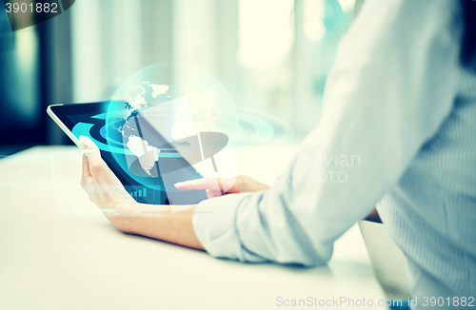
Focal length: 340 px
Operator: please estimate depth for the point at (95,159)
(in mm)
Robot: roughly 477 mm
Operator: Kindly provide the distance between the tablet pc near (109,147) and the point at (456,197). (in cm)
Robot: roughly 42.5 cm
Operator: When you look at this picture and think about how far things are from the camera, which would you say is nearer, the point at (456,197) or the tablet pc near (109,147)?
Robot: the point at (456,197)
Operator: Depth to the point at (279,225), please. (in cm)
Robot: roughly 34.3 cm
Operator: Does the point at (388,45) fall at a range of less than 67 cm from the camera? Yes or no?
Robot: yes
